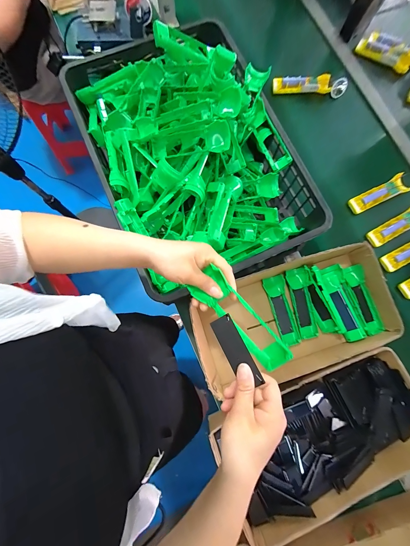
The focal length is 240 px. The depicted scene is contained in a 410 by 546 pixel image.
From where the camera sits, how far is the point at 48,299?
0.751 feet

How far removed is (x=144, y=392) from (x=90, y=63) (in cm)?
71.6

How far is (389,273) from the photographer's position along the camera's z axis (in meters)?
0.593

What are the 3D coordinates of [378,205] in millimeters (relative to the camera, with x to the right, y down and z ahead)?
(456, -175, 625)

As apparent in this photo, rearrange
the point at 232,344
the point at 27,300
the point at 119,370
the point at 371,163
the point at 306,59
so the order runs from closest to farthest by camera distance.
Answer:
1. the point at 27,300
2. the point at 232,344
3. the point at 119,370
4. the point at 371,163
5. the point at 306,59

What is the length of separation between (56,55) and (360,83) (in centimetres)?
89.0

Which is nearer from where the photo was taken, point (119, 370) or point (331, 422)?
point (119, 370)

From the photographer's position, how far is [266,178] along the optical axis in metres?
0.531

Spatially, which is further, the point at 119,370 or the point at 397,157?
the point at 397,157

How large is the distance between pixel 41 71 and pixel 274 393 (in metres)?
1.250

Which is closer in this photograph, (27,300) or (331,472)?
(27,300)

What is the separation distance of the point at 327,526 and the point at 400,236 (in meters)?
0.668

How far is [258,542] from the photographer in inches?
16.80

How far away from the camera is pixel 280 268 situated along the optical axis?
52.9 centimetres

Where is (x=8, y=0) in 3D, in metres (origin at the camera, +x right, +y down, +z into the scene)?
(-0.563, -0.780, 0.693)

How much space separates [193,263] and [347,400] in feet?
1.582

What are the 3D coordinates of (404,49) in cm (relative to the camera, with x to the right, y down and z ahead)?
(56.6, -63.2, 68.2)

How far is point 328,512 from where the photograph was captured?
1.429 feet

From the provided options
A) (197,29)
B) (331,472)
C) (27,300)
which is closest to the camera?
(27,300)

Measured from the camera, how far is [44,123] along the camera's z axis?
47.59 inches

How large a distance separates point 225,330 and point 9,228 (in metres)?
0.295

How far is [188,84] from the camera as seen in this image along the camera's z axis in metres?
0.524

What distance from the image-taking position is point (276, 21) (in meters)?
0.909
